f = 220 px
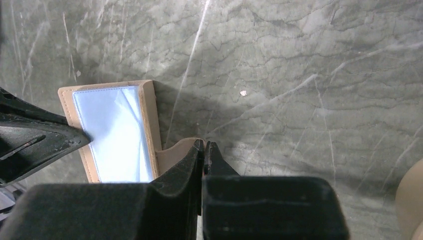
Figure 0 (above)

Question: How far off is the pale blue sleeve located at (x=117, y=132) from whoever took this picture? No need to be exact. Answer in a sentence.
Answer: Seen from the camera, the pale blue sleeve located at (x=117, y=132) lies at a depth of 188 mm.

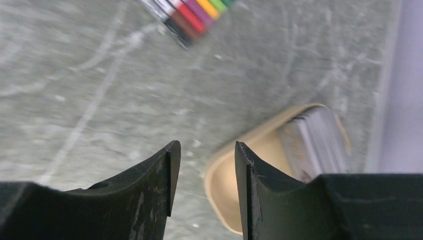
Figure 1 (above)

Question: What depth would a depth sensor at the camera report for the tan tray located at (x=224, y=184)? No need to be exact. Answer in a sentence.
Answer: The camera is separated from the tan tray located at (x=224, y=184) by 282 mm.

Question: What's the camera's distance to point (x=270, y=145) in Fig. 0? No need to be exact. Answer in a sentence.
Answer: In camera coordinates, point (x=270, y=145) in Fig. 0 has a depth of 148 mm.

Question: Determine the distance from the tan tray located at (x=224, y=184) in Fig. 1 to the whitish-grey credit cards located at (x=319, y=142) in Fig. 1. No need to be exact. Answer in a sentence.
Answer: Going straight from the tan tray located at (x=224, y=184) in Fig. 1 to the whitish-grey credit cards located at (x=319, y=142) in Fig. 1 covers 127 mm.

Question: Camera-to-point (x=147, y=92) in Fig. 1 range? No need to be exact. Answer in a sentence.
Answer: The range from the camera to point (x=147, y=92) in Fig. 1 is 263 mm.

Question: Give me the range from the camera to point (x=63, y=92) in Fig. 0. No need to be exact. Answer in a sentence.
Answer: From the look of it, point (x=63, y=92) in Fig. 0 is 180 mm from the camera.

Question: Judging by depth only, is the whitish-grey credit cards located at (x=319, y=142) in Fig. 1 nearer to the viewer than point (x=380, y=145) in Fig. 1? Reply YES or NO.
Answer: YES

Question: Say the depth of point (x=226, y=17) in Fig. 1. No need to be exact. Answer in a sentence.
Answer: The camera sees point (x=226, y=17) in Fig. 1 at a depth of 282 mm.

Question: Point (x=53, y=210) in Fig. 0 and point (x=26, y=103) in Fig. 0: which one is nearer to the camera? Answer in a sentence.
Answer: Between point (x=53, y=210) in Fig. 0 and point (x=26, y=103) in Fig. 0, the lens is nearest to point (x=53, y=210) in Fig. 0.

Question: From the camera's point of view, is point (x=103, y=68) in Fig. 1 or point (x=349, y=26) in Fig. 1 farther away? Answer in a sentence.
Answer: Out of point (x=349, y=26) in Fig. 1 and point (x=103, y=68) in Fig. 1, the one further from the camera is point (x=349, y=26) in Fig. 1.

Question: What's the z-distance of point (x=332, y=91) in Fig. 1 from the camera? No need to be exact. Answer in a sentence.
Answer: The camera is separated from point (x=332, y=91) in Fig. 1 by 322 mm.

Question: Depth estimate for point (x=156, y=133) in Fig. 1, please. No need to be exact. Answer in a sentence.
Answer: The camera sees point (x=156, y=133) in Fig. 1 at a depth of 267 mm.

